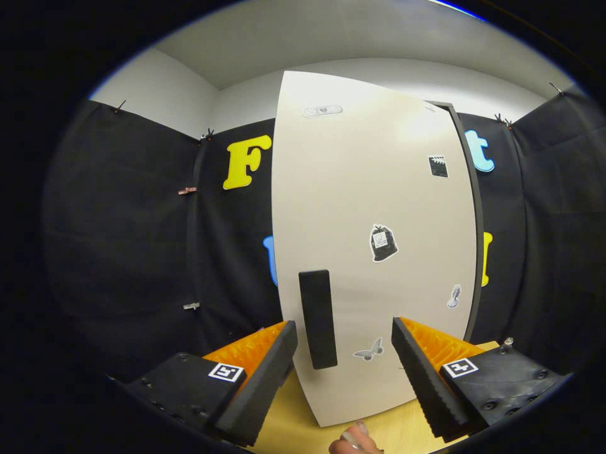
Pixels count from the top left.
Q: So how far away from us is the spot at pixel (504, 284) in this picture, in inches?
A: Around 23.4 in
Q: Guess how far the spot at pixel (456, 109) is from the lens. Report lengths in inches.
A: Around 28.2 in
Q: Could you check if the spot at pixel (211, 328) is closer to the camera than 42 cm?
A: No
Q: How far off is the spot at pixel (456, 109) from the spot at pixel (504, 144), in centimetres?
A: Around 34.8 cm
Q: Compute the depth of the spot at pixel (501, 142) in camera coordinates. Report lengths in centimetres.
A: Around 59.7 cm
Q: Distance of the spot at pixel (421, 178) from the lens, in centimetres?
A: Around 24.9 cm
